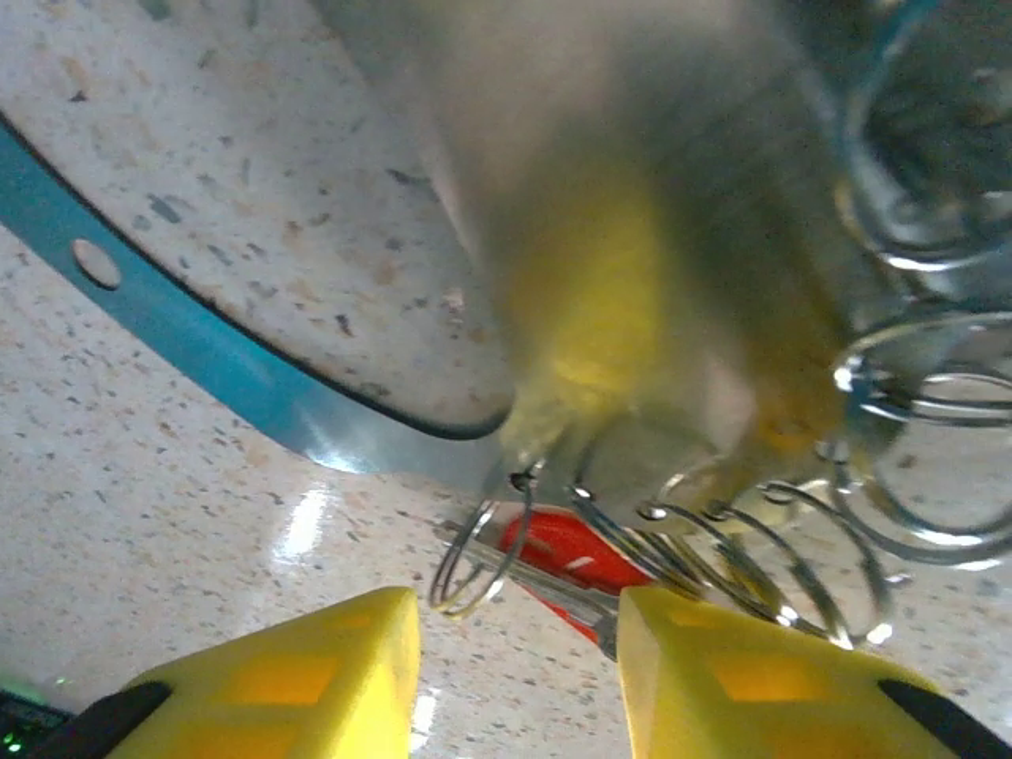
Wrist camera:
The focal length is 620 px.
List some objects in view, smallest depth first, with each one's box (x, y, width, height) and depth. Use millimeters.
metal ring: [838, 0, 165, 274]; 49 mm
metal ring: [833, 310, 179, 119]; 68 mm
metal ring: [832, 462, 180, 107]; 77 mm
metal ring: [759, 482, 134, 165]; 87 mm
metal ring: [670, 506, 129, 119]; 92 mm
metal ring: [727, 508, 127, 140]; 92 mm
metal ring: [569, 484, 133, 114]; 96 mm
red object: [498, 512, 153, 132]; 101 mm
metal ring: [429, 460, 115, 160]; 125 mm

